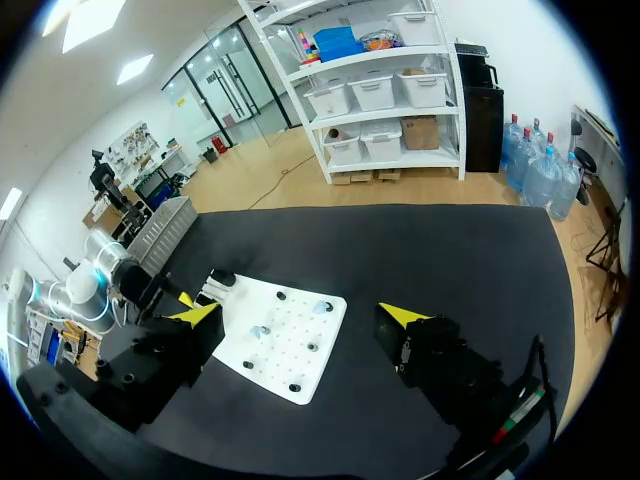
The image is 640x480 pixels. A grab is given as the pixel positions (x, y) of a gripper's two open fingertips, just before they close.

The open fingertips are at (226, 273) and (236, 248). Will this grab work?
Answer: No

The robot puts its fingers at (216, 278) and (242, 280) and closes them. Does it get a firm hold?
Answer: Yes

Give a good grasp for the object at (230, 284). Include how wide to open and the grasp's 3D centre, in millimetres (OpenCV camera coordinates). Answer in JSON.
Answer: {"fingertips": [[220, 295], [232, 267]], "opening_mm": 64, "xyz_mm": [-159, 93, 388]}

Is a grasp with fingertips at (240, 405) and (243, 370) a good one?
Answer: No

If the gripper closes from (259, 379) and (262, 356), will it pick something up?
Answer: No

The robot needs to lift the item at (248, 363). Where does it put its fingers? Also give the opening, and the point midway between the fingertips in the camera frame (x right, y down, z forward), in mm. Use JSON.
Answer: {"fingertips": [[249, 376], [251, 356]], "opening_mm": 32, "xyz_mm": [-81, 190, 253]}

